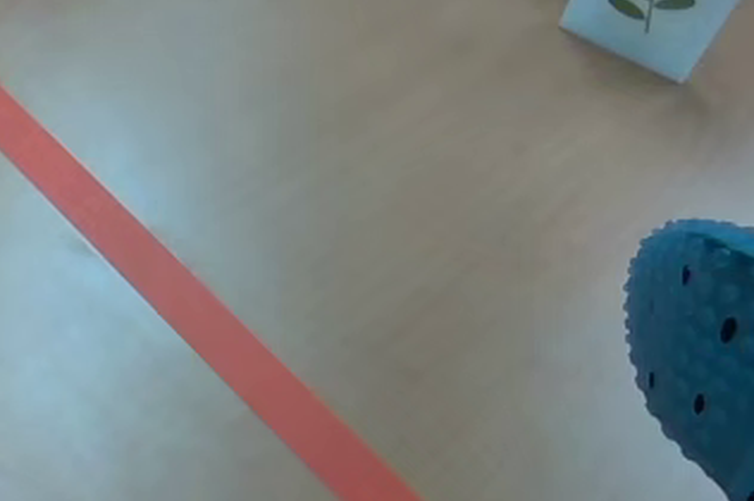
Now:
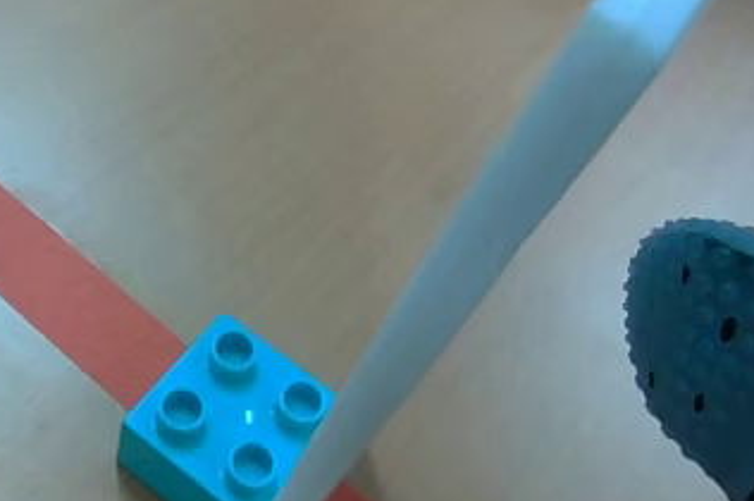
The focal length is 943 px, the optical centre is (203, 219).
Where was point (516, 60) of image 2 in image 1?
[499, 159]
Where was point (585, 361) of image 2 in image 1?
[511, 365]
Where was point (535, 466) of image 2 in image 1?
[464, 425]
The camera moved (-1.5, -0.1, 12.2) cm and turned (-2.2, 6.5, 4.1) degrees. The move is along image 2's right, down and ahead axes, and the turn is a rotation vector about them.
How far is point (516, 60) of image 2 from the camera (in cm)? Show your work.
In image 1: (499, 159)
Lens distortion: small
With the camera's turn undone = (499, 159) rotated by (2.2, -6.5, -4.1) degrees = (380, 108)
Parallax in x = 380 − 516 = -136 px
Pixels from centre = 380 − 203 = 177 px
Depth = (focal length × move right − pixels from centre × move ahead) / parallax = (943 × (-1.5) − 177 × 12.2) / (-136) = (-1414.5 − 2159.4) / (-136) = -3573.9 / (-136) = 26.3 cm
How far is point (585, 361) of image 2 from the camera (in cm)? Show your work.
In image 1: (511, 365)
Lens distortion: small
With the camera's turn undone = (511, 365) rotated by (2.2, -6.5, -4.1) degrees = (403, 306)
Parallax in x = 403 − 585 = -182 px
Pixels from centre = 403 − 203 = 200 px
Depth = (focal length × move right − pixels from centre × move ahead) / parallax = (943 × (-1.5) − 200 × 12.2) / (-182) = (-1414.5 − 2440) / (-182) = -3854.5 / (-182) = 21.2 cm
